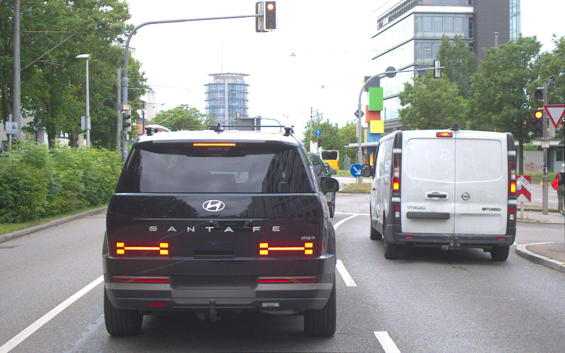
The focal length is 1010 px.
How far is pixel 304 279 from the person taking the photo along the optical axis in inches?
289

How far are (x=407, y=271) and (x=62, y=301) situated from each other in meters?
5.20

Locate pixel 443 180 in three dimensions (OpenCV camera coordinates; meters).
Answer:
(2.30, 0.10, 14.27)

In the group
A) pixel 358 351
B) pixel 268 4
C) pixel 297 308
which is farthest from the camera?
pixel 268 4

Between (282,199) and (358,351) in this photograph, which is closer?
(282,199)

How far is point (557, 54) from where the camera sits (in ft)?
227

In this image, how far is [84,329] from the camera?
353 inches

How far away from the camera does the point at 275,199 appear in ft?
24.2

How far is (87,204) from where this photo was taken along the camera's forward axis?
27100 millimetres

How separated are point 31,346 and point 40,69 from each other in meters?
41.6

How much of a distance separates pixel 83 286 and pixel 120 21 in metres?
42.1

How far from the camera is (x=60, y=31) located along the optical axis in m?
46.6

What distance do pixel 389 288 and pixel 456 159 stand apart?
9.96ft

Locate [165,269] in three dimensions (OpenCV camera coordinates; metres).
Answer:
(-0.83, 0.70, 7.30)

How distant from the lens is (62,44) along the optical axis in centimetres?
4947

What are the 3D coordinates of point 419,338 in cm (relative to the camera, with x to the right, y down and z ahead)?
(119, 141, 863)

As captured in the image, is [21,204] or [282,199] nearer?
[282,199]

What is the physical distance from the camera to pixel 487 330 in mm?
9053

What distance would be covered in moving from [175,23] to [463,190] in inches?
797

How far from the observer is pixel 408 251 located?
48.7 feet

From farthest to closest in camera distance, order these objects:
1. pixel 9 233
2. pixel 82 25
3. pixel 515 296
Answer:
pixel 82 25, pixel 9 233, pixel 515 296

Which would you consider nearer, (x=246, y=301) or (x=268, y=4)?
(x=246, y=301)

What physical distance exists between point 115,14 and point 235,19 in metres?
30.5
